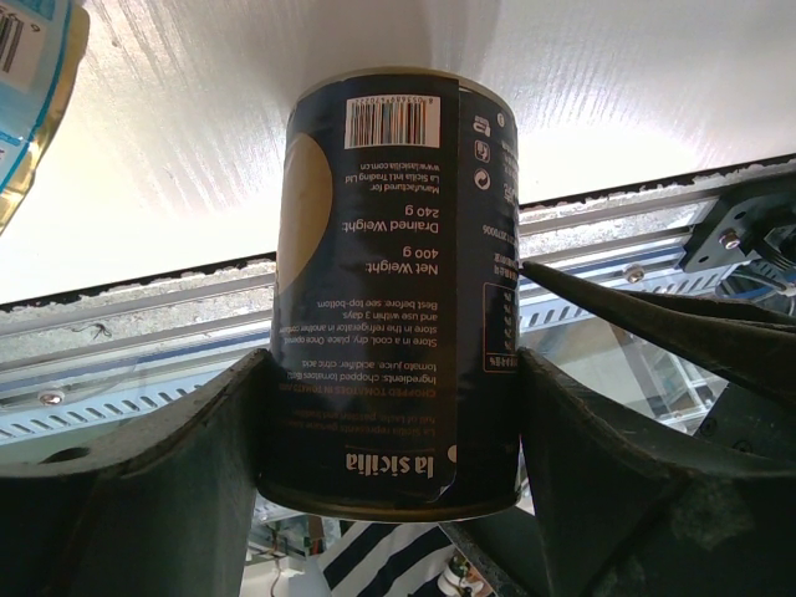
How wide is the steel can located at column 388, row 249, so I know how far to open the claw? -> About 6.3 cm.
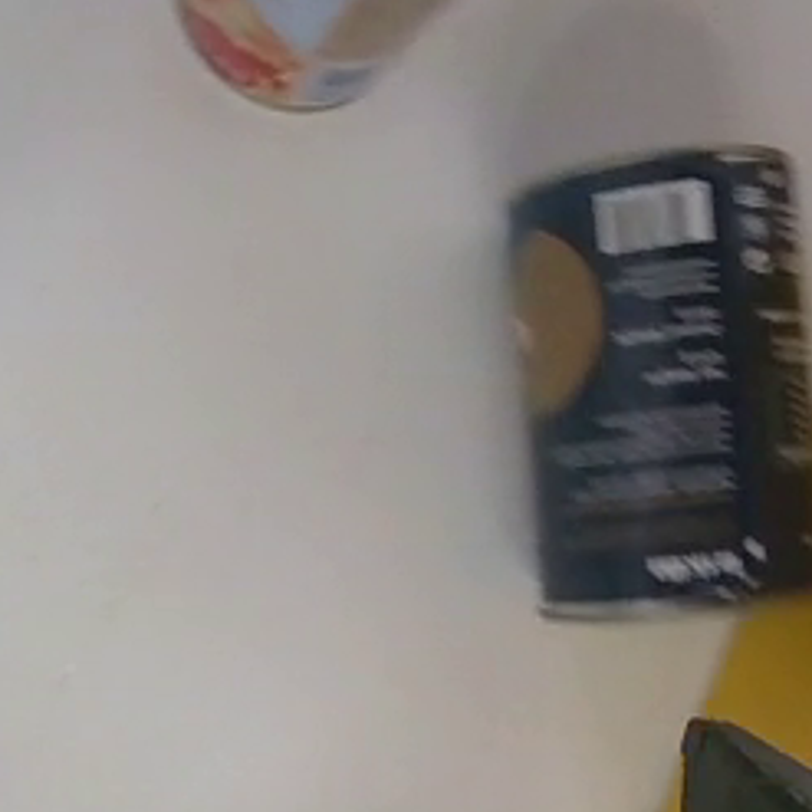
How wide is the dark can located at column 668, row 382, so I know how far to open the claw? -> About 6.8 cm.
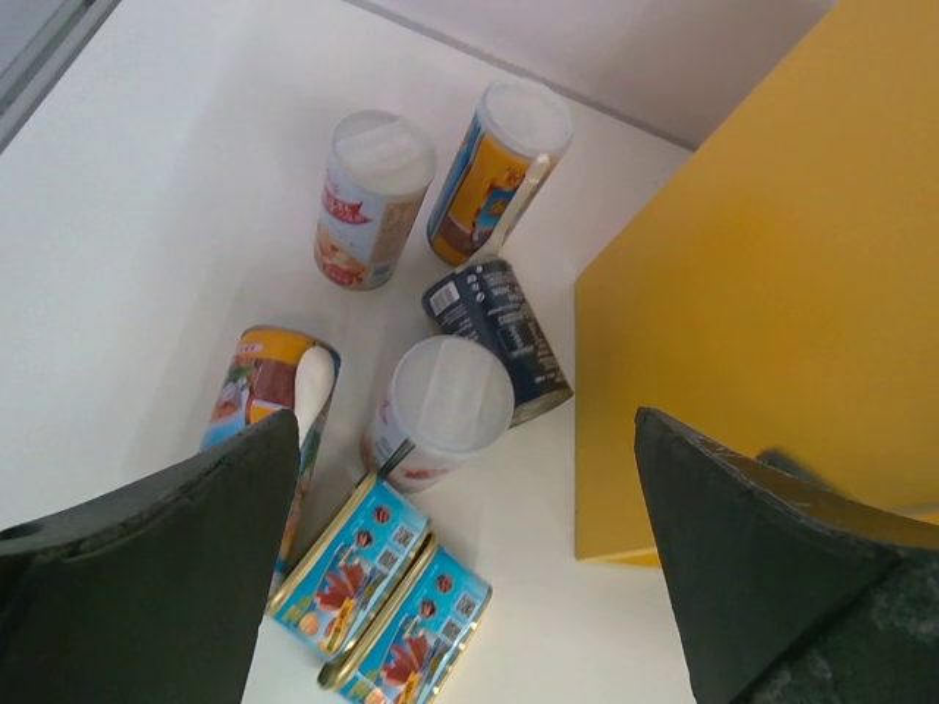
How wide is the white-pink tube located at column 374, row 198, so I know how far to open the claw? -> About 6.2 cm.
